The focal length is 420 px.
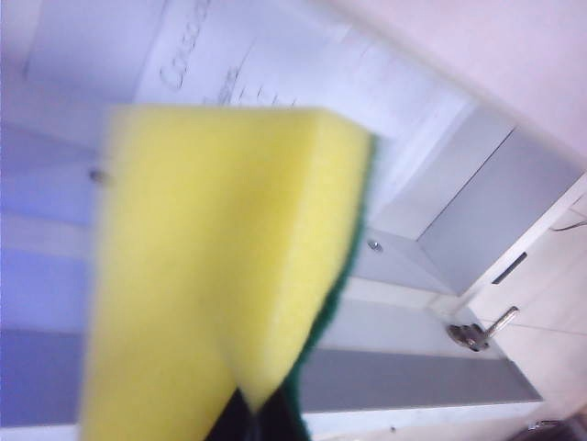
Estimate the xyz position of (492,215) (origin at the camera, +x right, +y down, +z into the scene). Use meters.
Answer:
(0.142, -0.003, 0.307)

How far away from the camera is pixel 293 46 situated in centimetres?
21.7

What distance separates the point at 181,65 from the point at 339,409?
0.593ft

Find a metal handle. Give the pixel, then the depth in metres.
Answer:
(477,332), 0.311 metres

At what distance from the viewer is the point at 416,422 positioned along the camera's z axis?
9.17 inches

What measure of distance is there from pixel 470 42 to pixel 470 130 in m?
0.249

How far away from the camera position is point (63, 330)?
0.499ft

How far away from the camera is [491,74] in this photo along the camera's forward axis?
7.0cm

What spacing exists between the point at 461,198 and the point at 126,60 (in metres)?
0.254

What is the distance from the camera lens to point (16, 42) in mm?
176

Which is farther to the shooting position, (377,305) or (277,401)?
(377,305)

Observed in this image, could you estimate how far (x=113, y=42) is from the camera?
0.189 m

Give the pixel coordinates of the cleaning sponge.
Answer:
(221, 266)

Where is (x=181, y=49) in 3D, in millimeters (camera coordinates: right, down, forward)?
(-56, -81, 200)

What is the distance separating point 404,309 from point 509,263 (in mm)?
84

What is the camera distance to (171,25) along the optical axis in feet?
0.634

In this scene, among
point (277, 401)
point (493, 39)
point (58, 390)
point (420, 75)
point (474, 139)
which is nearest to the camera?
point (493, 39)

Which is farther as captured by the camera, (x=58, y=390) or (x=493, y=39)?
(x=58, y=390)

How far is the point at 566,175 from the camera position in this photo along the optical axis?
270mm
